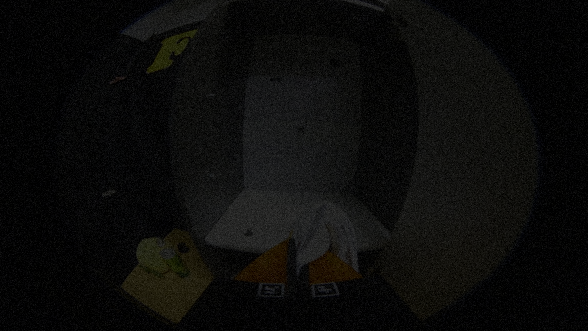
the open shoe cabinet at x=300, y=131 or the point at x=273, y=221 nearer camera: point at x=273, y=221
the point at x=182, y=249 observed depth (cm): 47.4
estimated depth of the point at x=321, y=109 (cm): 43.0
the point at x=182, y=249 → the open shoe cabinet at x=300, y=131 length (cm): 67.2
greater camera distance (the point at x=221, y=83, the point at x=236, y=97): point at x=236, y=97
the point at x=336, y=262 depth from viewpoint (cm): 9.2
